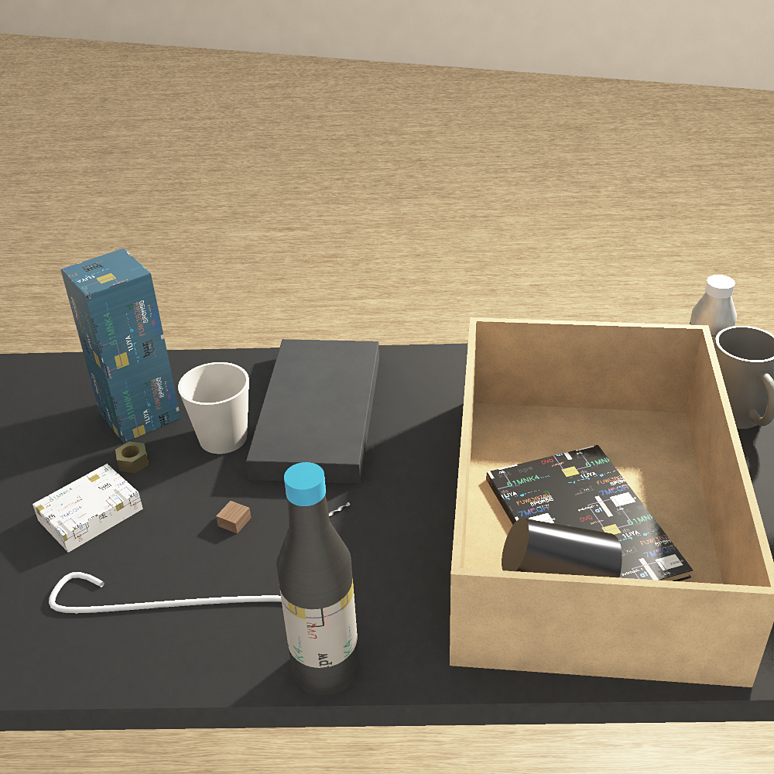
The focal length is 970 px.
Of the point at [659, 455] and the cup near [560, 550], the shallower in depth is the cup near [560, 550].
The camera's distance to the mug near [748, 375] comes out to 1055 mm.
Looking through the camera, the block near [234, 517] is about 992 mm away.
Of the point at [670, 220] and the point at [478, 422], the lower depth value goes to the point at [478, 422].
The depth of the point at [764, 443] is 1079 mm.
